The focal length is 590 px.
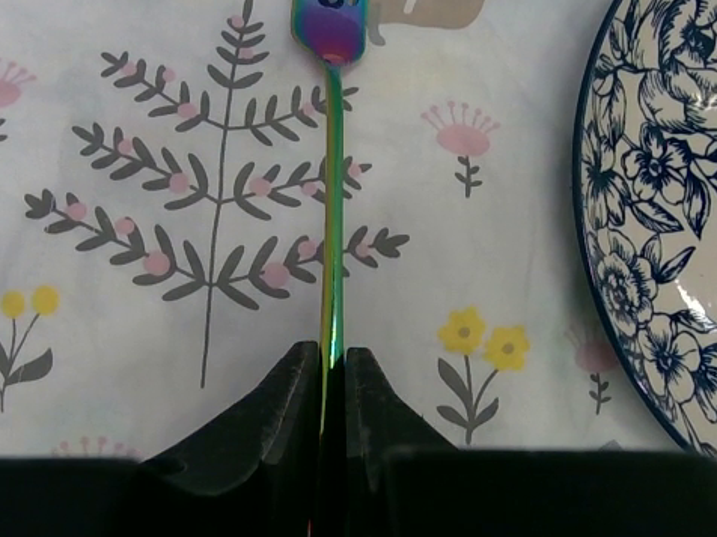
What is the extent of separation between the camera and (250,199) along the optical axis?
17.6 cm

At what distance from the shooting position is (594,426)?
18.2 centimetres

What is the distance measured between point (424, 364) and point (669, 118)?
112 millimetres

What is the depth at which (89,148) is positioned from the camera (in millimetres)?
173

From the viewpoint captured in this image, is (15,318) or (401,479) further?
(15,318)

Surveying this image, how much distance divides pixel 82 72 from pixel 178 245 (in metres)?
0.059

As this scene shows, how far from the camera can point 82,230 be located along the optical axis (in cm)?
17.0

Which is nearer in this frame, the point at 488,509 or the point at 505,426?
the point at 488,509

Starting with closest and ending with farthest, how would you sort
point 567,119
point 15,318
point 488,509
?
1. point 488,509
2. point 15,318
3. point 567,119

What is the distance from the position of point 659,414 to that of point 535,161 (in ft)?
0.275

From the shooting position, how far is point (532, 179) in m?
0.187

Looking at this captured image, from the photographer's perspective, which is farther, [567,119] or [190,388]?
[567,119]

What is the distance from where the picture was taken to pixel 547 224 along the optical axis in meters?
0.186

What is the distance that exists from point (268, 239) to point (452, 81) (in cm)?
7.7

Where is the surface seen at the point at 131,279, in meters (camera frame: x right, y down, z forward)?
(-0.066, 0.003, 0.170)

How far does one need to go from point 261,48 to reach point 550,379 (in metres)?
0.135

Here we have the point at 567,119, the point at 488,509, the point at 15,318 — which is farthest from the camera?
the point at 567,119

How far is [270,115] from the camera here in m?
0.180

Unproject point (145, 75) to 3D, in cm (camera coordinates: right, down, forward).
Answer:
(-6.4, -5.8, 17.7)

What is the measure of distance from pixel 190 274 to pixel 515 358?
101mm

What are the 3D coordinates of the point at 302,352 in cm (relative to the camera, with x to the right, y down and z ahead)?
(-1.3, 2.0, 13.9)

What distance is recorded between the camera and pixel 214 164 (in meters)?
0.176

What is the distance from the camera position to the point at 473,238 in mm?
183
